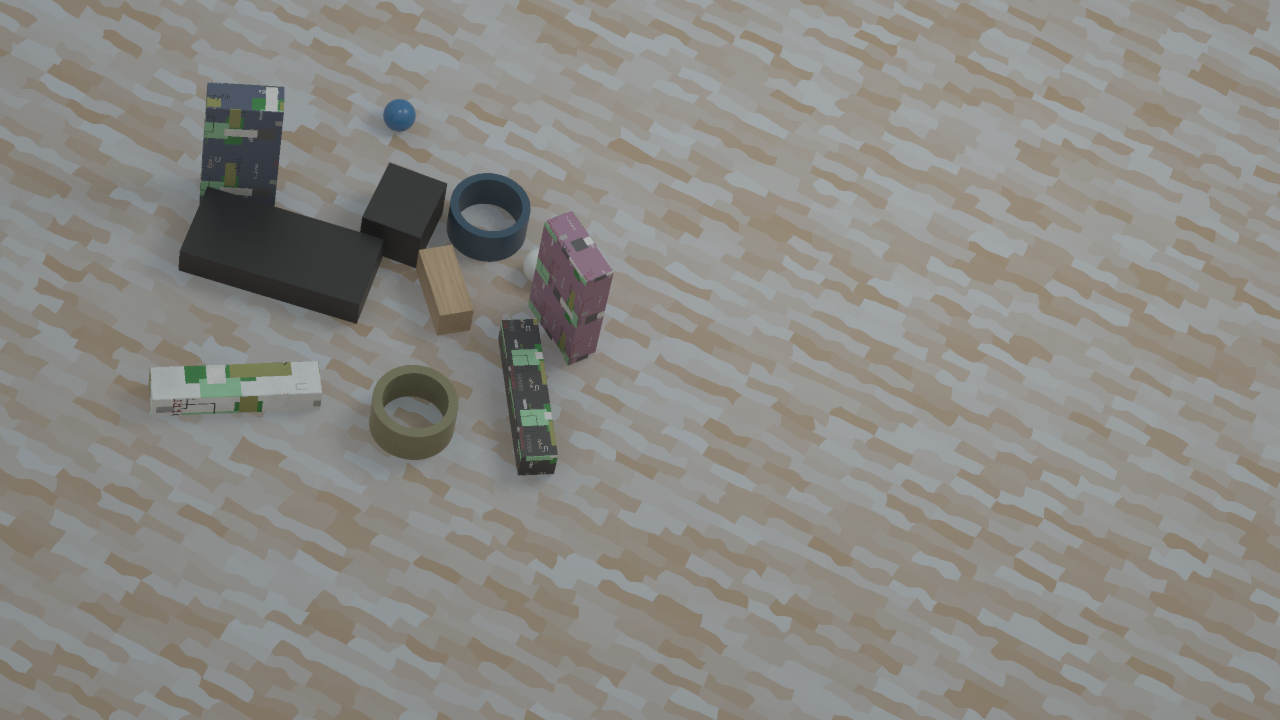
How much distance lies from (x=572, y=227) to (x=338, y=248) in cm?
29.2

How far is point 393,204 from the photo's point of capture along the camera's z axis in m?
4.405

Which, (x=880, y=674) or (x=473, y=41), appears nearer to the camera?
(x=880, y=674)

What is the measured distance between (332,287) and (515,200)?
261 millimetres

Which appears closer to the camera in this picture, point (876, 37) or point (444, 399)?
point (444, 399)

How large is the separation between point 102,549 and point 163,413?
190 mm

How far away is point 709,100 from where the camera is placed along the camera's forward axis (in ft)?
15.223

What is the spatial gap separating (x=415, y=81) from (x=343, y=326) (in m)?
0.380

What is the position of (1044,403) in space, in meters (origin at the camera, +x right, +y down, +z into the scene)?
(0.479, 0.052, 4.450)

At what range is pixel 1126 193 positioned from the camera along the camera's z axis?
464.9 cm

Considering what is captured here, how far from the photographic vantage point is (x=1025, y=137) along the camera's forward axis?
4677 millimetres

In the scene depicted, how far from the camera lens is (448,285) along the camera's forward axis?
14.355 ft

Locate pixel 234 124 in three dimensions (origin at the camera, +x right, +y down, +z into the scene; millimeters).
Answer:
(-466, -271, 4318)

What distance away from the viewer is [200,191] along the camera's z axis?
14.505 feet

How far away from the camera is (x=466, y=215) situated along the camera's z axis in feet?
14.724

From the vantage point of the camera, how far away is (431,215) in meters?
4.404
